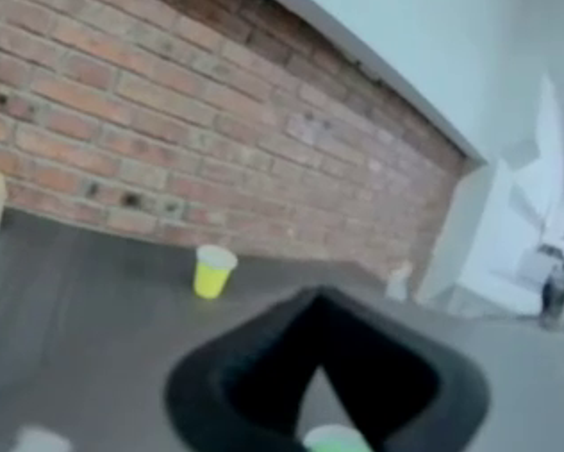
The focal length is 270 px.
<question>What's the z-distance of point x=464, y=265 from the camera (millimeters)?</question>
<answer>It's about 1240 mm away.</answer>
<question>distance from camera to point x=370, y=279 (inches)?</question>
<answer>34.8 in or so.</answer>
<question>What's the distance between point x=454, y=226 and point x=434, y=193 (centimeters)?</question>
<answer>Estimated: 27.1 cm.</answer>
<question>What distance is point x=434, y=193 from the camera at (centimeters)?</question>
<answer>I'd estimate 118.1 cm.</answer>
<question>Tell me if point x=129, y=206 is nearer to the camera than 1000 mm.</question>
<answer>Yep.</answer>
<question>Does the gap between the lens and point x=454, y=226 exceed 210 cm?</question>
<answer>Nope.</answer>
